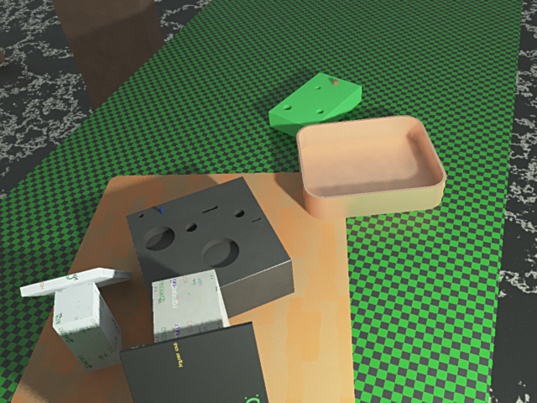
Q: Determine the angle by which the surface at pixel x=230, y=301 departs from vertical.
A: 0°
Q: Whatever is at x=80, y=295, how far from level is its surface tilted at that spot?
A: 0°
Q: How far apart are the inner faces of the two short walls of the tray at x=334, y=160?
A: 217 mm
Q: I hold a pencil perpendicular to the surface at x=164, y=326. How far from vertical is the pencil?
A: 0°
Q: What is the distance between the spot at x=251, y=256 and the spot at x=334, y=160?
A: 309 mm
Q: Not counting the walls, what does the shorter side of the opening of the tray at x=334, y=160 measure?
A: 187 mm
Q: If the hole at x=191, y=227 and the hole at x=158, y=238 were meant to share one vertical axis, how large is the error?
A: 48 mm
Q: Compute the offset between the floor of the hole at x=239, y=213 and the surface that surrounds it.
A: 15 mm
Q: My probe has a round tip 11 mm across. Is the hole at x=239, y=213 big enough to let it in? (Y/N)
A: Y
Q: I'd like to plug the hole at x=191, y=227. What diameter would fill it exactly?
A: 17 mm
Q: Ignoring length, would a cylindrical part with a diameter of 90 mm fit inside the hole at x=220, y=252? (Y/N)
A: N
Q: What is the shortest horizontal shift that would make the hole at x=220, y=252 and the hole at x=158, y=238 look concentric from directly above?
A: 96 mm
